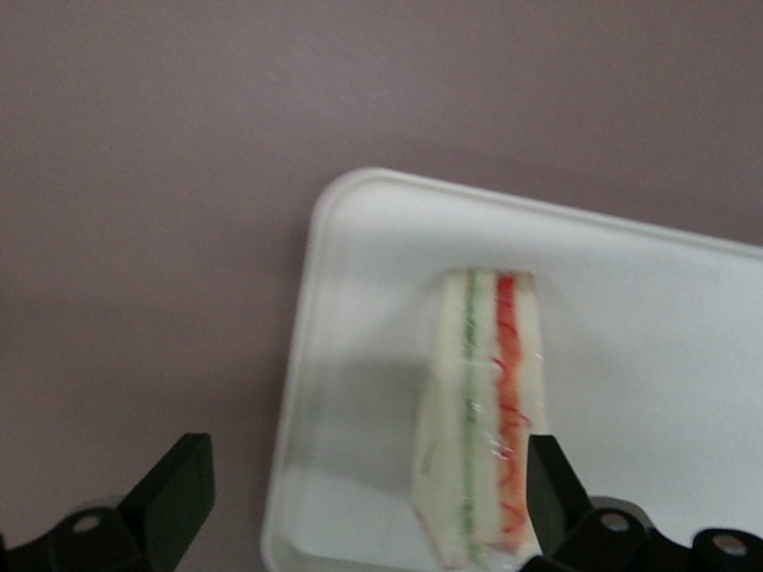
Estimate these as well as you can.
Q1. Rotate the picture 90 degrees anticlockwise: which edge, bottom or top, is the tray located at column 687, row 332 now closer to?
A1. top

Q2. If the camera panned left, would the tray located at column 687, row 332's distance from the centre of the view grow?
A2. yes

